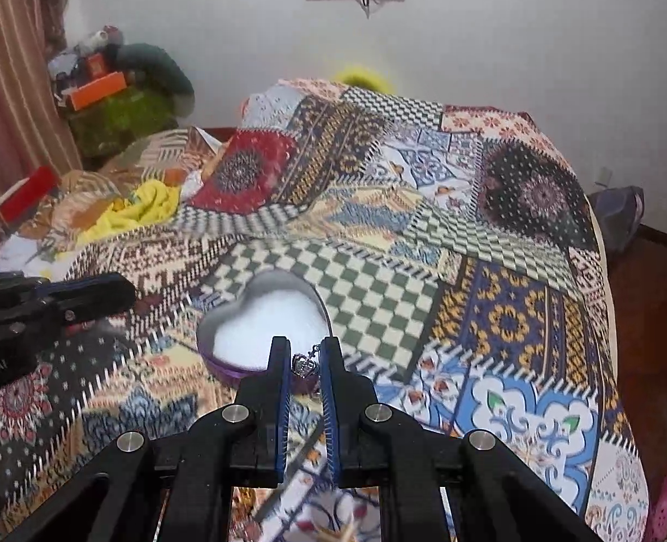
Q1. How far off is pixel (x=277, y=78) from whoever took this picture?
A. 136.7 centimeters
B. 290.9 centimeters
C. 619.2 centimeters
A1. A

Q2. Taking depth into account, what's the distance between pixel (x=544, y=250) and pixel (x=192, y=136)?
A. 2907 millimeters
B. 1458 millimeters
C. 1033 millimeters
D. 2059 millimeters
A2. C

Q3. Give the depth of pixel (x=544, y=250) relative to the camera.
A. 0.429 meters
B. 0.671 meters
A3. A

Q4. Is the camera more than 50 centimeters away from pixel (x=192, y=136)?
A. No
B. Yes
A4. B

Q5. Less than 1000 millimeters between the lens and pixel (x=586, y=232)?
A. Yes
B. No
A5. A

